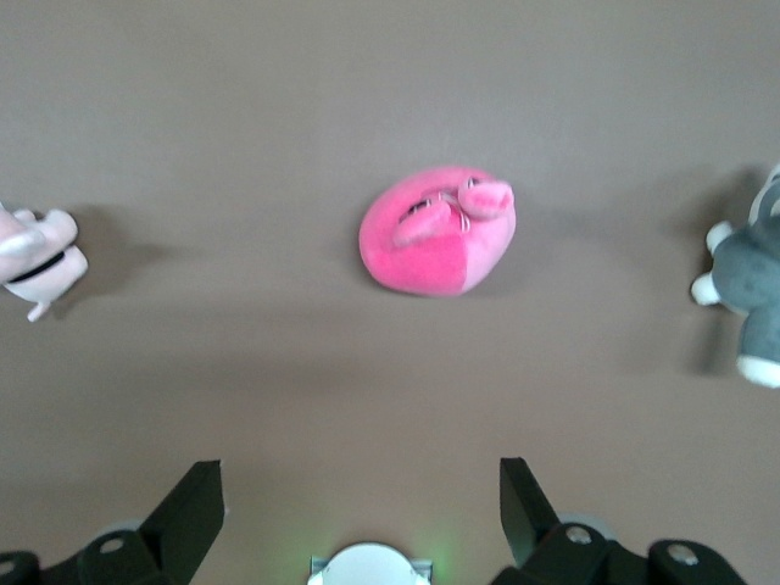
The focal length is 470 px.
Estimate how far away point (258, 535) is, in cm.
71.1
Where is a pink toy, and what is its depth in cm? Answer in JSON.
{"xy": [436, 230], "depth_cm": 48.0}
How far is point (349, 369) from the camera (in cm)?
67.0
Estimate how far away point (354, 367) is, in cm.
67.0
